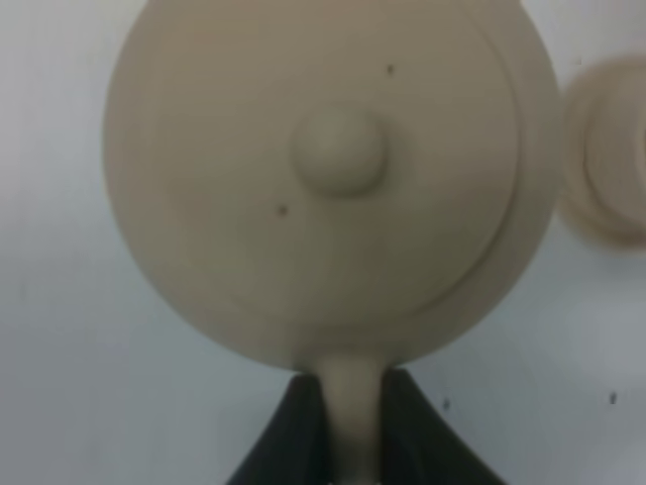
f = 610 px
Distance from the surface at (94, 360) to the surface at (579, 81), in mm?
210 mm.

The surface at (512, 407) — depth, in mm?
244 mm.

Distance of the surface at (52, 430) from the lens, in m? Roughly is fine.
0.23 m.

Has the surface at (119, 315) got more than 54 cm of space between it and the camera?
No.

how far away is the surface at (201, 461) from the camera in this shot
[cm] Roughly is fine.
23 cm.

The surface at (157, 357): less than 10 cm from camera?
No.

